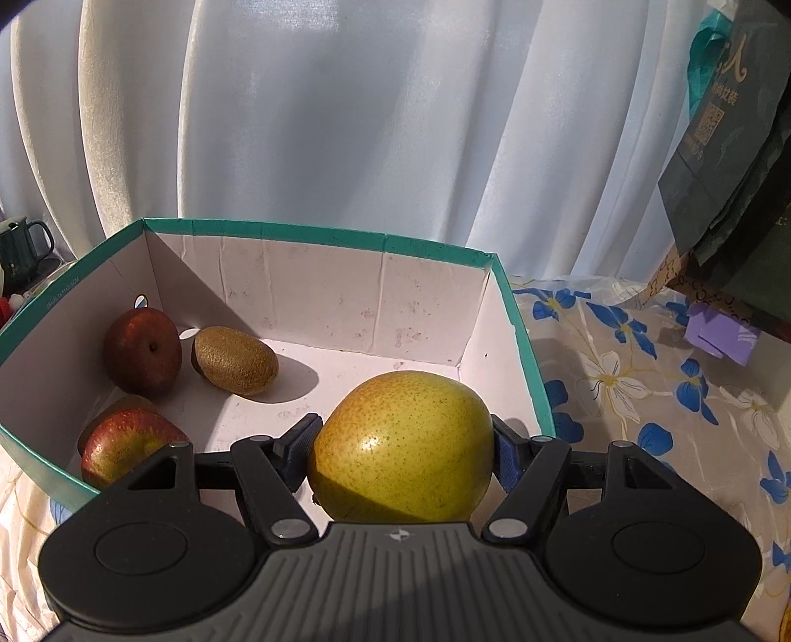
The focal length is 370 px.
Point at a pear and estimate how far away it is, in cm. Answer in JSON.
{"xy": [405, 451], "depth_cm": 9.5}
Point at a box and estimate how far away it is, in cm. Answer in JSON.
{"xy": [347, 306], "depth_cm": 27.8}
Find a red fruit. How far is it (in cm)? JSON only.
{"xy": [141, 353], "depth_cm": 20.5}
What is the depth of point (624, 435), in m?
0.264
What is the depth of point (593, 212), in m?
0.393
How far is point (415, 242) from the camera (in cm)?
24.5
